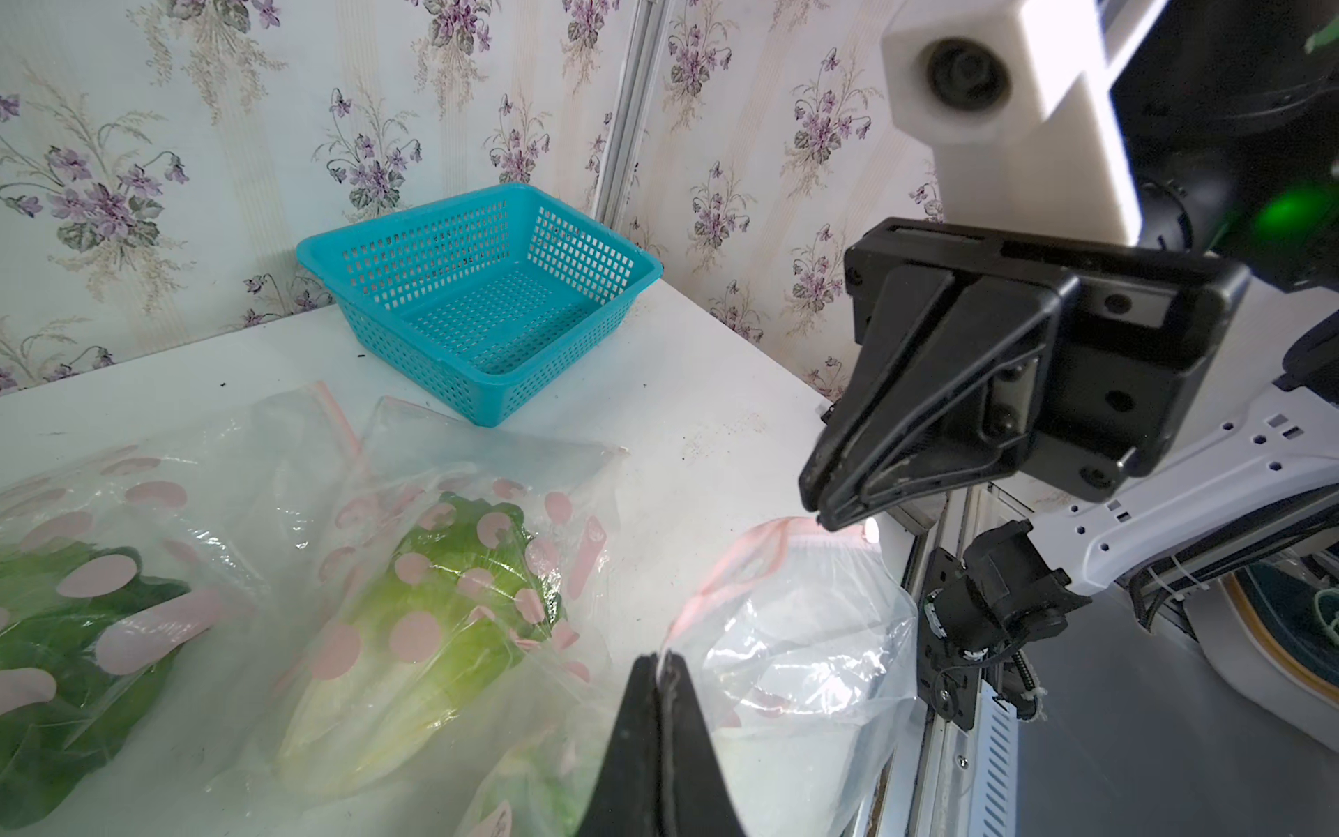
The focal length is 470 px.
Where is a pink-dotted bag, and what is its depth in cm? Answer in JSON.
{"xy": [160, 600], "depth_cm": 24.5}
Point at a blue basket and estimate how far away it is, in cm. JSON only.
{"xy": [481, 286], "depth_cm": 67.0}
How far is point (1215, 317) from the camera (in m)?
0.120
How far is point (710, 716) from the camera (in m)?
0.114
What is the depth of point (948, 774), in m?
0.418
